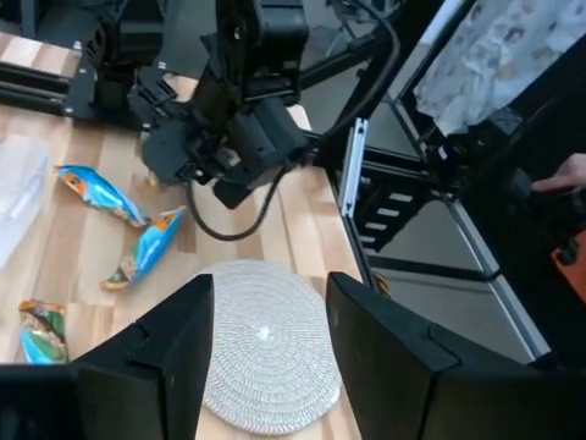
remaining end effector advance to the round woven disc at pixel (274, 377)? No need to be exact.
Roughly 23 cm.
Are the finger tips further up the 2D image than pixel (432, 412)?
Yes.
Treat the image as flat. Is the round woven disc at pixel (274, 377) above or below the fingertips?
The round woven disc at pixel (274, 377) appears below the fingertips in the image.
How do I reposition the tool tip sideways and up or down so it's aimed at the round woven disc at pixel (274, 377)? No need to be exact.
The move is 3 cm right and 23 cm down.
